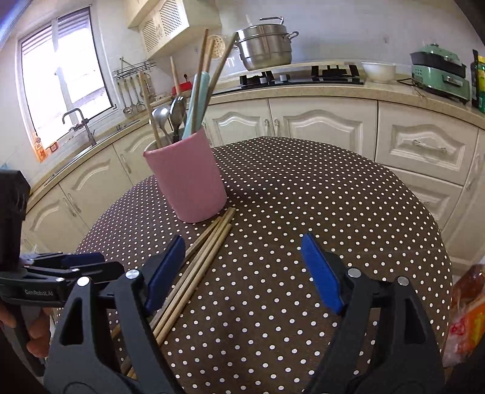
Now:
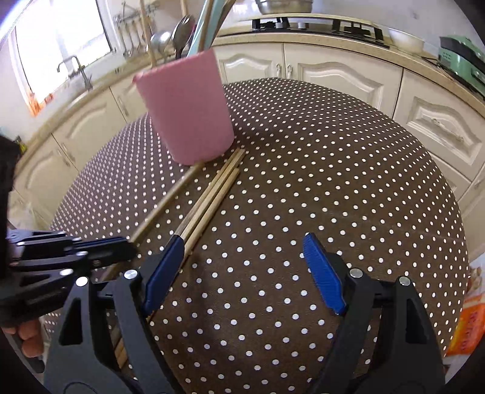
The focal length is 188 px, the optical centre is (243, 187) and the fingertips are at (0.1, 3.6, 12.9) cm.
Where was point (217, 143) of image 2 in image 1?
[212, 204]
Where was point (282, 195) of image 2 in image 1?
[266, 241]
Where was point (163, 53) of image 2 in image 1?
[164, 128]
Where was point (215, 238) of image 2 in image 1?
[215, 277]
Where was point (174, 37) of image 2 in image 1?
[171, 113]
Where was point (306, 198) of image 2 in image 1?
[284, 242]
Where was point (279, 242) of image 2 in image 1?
[264, 275]
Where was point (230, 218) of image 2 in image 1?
[226, 261]
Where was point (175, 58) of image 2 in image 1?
[174, 134]
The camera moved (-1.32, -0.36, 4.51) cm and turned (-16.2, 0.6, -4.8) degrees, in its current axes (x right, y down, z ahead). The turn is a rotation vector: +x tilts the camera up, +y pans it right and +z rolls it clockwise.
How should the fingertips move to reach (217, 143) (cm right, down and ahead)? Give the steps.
Match in image 1: (212, 204)
Lens distortion: small
Without the rotation = (212, 204) rotated by (16.2, -0.6, 4.8) degrees = (210, 148)
Disparity in x = 210 - 217 = -7 px, too small to triangulate
Estimated depth ≈ 18.6 cm
Right of the camera = (x - centre x) * depth / focal length = (217 - 243) * 18.6 / 188 = -2.6 cm
Down from the camera = (y - centre y) * depth / focal length = (143 - 187) * 18.6 / 188 = -4.4 cm
Offset = (right, down, depth) - fingertips = (-2.6, -4.4, 18.6) - (0.1, 3.6, 12.9) = (-2.7, -8.0, 5.7) cm
Would the fingertips close on that exact spot? no
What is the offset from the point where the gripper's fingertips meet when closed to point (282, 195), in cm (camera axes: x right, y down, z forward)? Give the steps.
Match in image 1: (266, 241)
Lens distortion: small
Without the rotation = (266, 241) rotated by (16.2, -0.6, 4.8) degrees = (261, 188)
Disparity in x = 261 - 282 = -21 px
Pixels from centre = 261 - 243 = 18 px
Depth = (focal length * move right - pixels from centre * move ahead) / disparity = (188 * (-1.32) - 18 * 4.51) / (-21) = (-248.16 - 81.18) / (-21) = -329.34 / (-21) = 15.7 cm
Right of the camera = (x - centre x) * depth / focal length = (282 - 243) * 15.7 / 188 = 3.3 cm
Down from the camera = (y - centre y) * depth / focal length = (195 - 187) * 15.7 / 188 = 0.7 cm
Offset = (right, down, depth) - fingertips = (3.3, 0.7, 15.7) - (0.1, 3.6, 12.9) = (3.2, -2.9, 2.8) cm
Would the fingertips close on that exact spot? no
